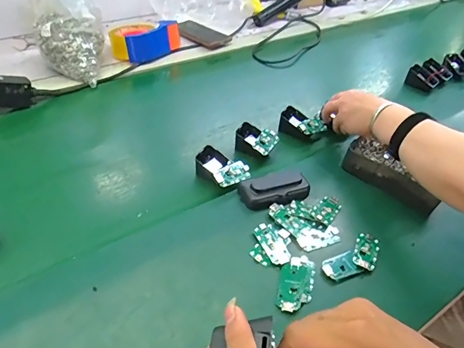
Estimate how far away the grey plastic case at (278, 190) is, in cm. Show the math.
Edges: (240, 199), (308, 182)
Real size ≈ 10.6 cm
Size in the image = sqrt((308 - 240)^2 + (199 - 182)^2) = 70 px
Focal length ≈ 380 px
Distance = focal length * real size / size in the image = 380 * 10.6 / 70 = 57.5 cm
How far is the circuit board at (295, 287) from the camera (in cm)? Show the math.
Edges: (301, 256), (292, 312)
Real size ≈ 7.2 cm
Size in the image = sqrt((301 - 292)^2 + (312 - 256)^2) = 57 px
Distance = focal length * real size / size in the image = 380 * 7.2 / 57 = 48.0 cm
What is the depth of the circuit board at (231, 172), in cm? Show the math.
Edges: (216, 181), (249, 166)
Real size ≈ 5.5 cm
Size in the image = sqrt((249 - 216)^2 + (181 - 166)^2) = 36 px
Distance = focal length * real size / size in the image = 380 * 5.5 / 36 = 58.1 cm
